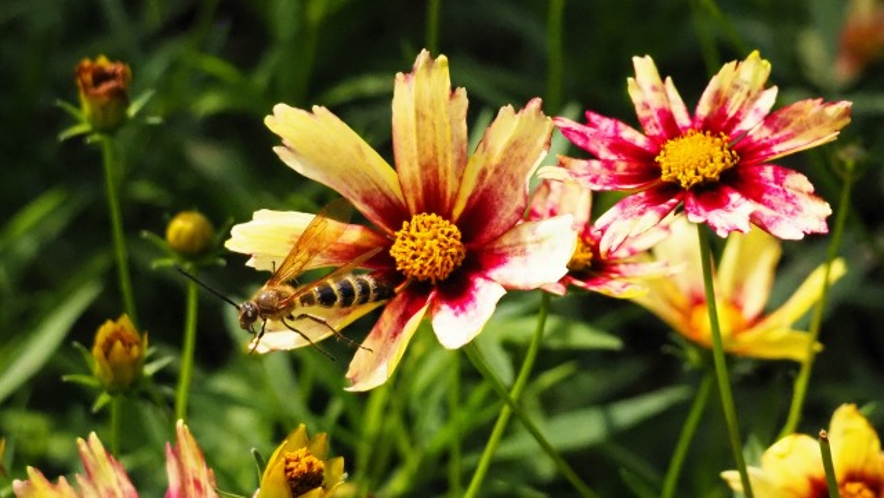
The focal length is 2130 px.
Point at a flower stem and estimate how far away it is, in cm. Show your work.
Pixel: (818, 309)
Edge pixels: (790, 433), (851, 165)
Size in the image = √((851 - 790)² + (433 - 165)²) = 275 px
Physical size ≈ 3.6 cm
Distance = focal length · physical size / size in the image = 2130 · 3.6 / 275 = 27.9 cm
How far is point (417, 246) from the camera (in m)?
0.270
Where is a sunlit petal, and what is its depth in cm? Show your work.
Pixel: (430, 136)
Edge pixels: (424, 50), (433, 212)
Size in the image = √((433 - 424)² + (212 - 50)²) = 162 px
Physical size ≈ 2.0 cm
Distance = focal length · physical size / size in the image = 2130 · 2.0 / 162 = 26.3 cm
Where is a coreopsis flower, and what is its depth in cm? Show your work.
Pixel: (421, 215)
Edge pixels: (228, 245), (571, 217)
Size in the image = √((571 - 228)² + (245 - 217)²) = 344 px
Physical size ≈ 4.3 cm
Distance = focal length · physical size / size in the image = 2130 · 4.3 / 344 = 26.6 cm
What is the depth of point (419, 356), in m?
0.355
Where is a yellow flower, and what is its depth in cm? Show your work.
Pixel: (732, 295)
Edge pixels: (649, 281), (801, 314)
Size in the image = √((801 - 649)² + (314 - 281)²) = 156 px
Physical size ≈ 2.3 cm
Distance = focal length · physical size / size in the image = 2130 · 2.3 / 156 = 31.4 cm
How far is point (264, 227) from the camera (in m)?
0.262
